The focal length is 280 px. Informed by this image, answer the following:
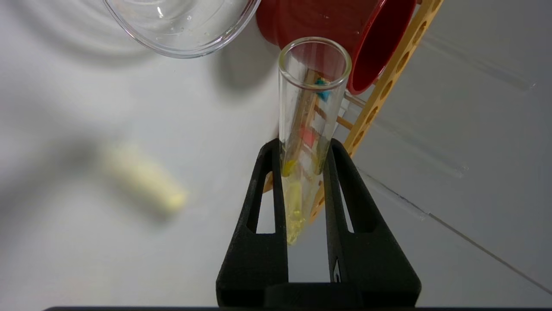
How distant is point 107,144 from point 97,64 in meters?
0.051

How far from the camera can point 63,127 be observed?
0.145 meters

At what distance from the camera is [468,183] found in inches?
17.27

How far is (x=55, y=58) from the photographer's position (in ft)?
0.413

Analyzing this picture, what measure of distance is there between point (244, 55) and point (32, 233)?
18.4 centimetres

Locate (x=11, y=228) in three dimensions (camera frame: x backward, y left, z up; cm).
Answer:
(-15.3, 14.6, -3.8)

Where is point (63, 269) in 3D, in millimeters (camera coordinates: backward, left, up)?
(-197, 152, -78)

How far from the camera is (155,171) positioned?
218 millimetres

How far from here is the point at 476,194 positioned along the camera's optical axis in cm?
43.5

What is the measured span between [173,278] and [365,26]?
0.346 metres

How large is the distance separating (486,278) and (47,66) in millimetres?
593

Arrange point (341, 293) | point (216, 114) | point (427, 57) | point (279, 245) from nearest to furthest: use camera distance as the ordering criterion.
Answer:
point (341, 293)
point (279, 245)
point (216, 114)
point (427, 57)

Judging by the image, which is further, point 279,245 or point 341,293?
point 279,245

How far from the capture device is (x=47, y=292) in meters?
0.198

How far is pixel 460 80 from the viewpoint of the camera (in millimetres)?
423

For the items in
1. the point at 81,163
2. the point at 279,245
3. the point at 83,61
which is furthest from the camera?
the point at 81,163

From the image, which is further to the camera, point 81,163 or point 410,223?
point 410,223

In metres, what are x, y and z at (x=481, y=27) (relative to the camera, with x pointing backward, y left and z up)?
(-0.399, -0.291, 0.188)

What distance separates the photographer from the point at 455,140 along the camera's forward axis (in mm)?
439

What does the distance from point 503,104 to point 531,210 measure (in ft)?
0.522

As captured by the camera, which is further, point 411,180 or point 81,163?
point 411,180

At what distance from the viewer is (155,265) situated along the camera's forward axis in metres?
0.297

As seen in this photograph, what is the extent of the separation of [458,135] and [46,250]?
511mm
